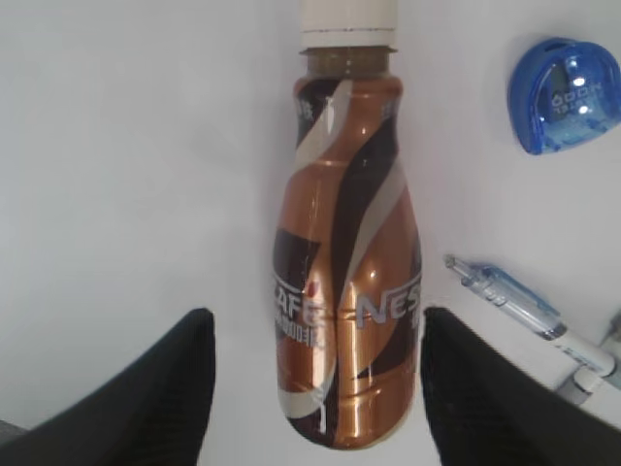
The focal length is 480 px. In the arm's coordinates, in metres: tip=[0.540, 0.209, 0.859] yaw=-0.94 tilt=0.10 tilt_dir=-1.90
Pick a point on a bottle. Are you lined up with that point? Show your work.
Bottle: pixel (347, 245)
Where the gripper would land: (311, 253)
Offset right in the picture ≈ 0.012 m
Offset up in the picture ≈ 0.004 m
Picture right, in the arm's axes = (cos(yaw), sin(yaw)) = (cos(-0.94), sin(-0.94)) = (0.590, -0.808)
Picture up, in the arm's axes = (-sin(yaw), cos(yaw)) = (0.808, 0.590)
Move = offset right × picture right + offset up × picture up = 0.012 × (0.590, -0.808) + 0.004 × (0.808, 0.590) = (0.010, -0.007) m
New position = tip + move = (0.540, 0.209) + (0.010, -0.007) = (0.550, 0.202) m
Length of the move = √(0.010² + (-0.007)²) = 0.012 m
Lined up (within 0.02 m)? 0.012 < 0.02, so yes
